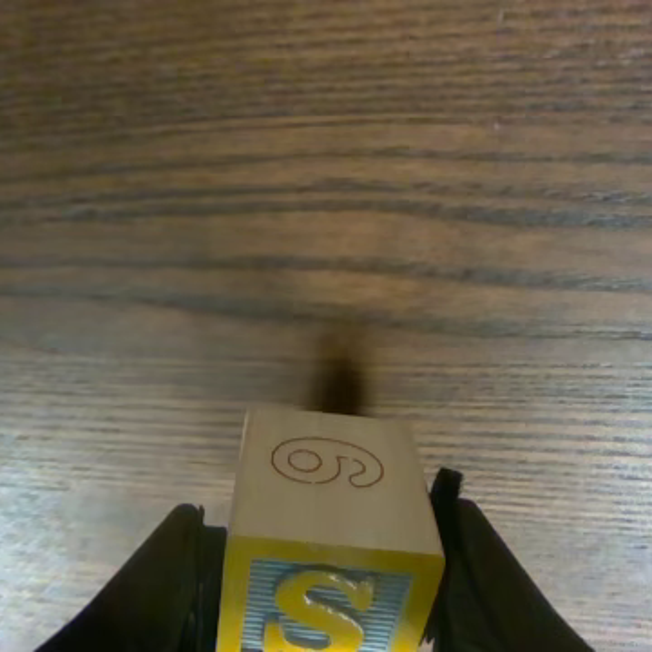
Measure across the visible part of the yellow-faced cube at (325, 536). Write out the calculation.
Real size: about 2.9 cm
Endpoints: (230, 527), (441, 548)
Size in pixels = sqrt((441 - 230)^2 + (548 - 527)^2) = 212 px
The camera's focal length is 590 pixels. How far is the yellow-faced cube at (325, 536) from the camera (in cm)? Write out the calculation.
Depth = focal length * real size / size in pixels = 590 * 2.9 / 212 = 8.1 cm
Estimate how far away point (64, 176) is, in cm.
11.8
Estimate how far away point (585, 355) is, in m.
0.11
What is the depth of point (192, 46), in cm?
10.8
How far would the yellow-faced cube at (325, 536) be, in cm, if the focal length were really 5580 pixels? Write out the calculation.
Depth = focal length * real size / size in pixels = 5580 * 2.9 / 212 = 76.3 cm
